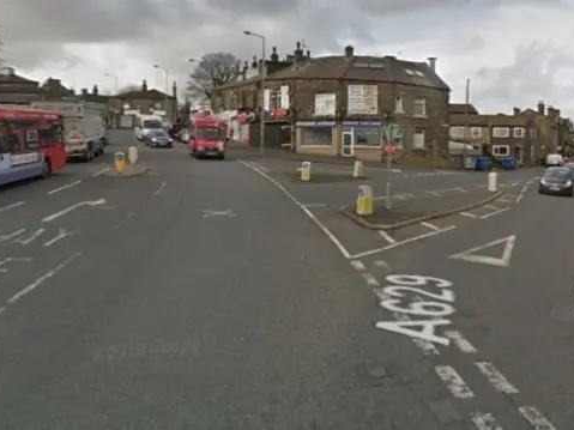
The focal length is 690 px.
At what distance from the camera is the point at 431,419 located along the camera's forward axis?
15.8 feet

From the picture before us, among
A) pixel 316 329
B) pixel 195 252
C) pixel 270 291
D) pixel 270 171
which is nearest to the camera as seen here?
pixel 316 329

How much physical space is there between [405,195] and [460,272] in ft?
53.3

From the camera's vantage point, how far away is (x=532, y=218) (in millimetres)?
21481

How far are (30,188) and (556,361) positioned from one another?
21.7m

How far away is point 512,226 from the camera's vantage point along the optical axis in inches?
741

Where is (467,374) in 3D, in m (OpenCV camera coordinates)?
(1.57, 1.38, 5.89)

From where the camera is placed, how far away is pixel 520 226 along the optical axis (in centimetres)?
1890

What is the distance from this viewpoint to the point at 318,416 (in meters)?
4.86

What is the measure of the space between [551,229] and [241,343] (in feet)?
46.8

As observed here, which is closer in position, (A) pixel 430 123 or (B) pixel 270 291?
(B) pixel 270 291

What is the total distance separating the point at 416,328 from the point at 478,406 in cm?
235

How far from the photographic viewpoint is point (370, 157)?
5599cm

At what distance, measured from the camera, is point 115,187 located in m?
25.5

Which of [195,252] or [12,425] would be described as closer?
[12,425]

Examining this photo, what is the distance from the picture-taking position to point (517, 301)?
9.03 metres

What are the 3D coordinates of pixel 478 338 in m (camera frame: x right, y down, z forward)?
(2.00, 1.29, 7.10)

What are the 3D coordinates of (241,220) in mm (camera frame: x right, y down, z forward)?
(-1138, 149, 17221)

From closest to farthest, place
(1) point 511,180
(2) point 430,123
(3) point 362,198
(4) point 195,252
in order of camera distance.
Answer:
(4) point 195,252
(3) point 362,198
(1) point 511,180
(2) point 430,123

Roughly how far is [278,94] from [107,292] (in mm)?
52881

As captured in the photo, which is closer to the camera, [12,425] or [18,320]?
[12,425]

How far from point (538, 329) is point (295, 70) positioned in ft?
180

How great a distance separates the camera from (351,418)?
15.8 ft
